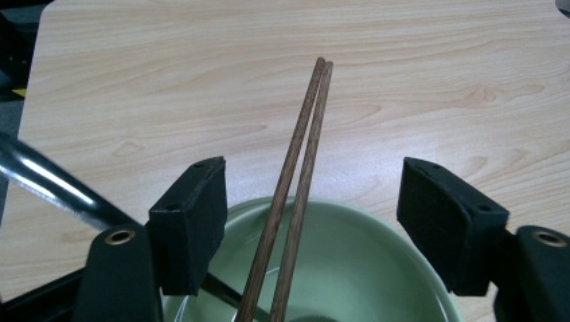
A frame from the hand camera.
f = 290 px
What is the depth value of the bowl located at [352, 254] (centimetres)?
14.9 cm.
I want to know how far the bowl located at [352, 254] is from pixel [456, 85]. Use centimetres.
20.2 cm.
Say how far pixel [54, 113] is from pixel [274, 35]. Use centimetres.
19.3 cm.
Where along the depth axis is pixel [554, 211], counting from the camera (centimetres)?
21.4 cm.
